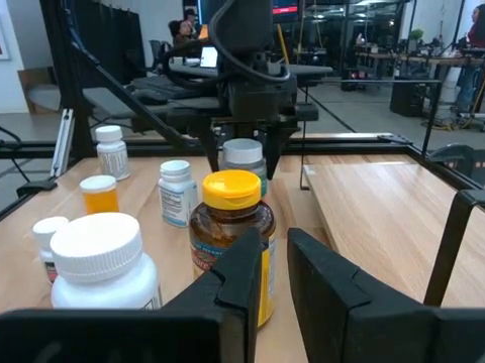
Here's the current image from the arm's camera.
**If a flash went off at the camera, which object would its light reach first, the bottle @ x=108, y=276 or the orange vial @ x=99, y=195?**
The bottle.

**Would a rightward sideways sweep of the gripper, in the camera's view, be the direction that could clip the bottle @ x=108, y=276?**
No.

**Switching sharp focus from the orange vial to the bottle @ x=108, y=276, should the focus distance move farther or nearer?**
Nearer.

